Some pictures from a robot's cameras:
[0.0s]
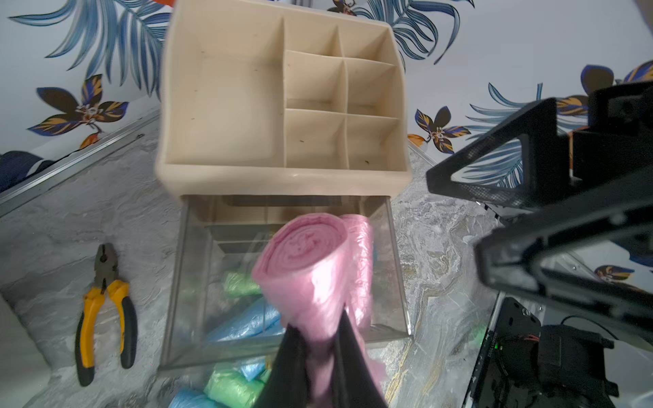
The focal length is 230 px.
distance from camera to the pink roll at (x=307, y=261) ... 81 mm
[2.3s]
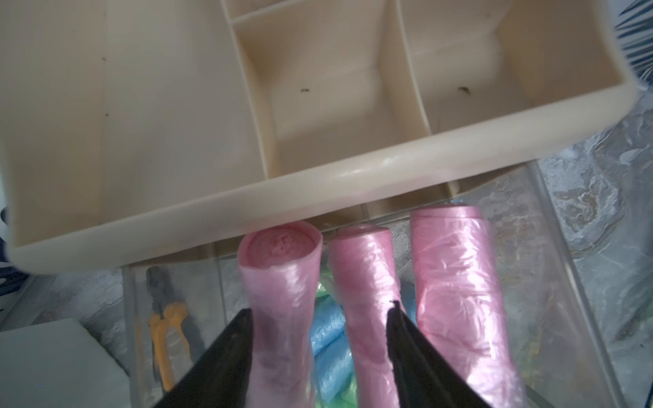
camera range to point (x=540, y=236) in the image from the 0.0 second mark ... 66 mm
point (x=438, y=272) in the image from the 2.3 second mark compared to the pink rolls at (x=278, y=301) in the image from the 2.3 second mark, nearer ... The pink rolls at (x=278, y=301) in the image from the 2.3 second mark
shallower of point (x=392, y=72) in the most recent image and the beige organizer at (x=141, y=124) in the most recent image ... Point (x=392, y=72) in the most recent image
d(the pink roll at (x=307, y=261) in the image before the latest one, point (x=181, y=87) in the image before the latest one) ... 187 mm
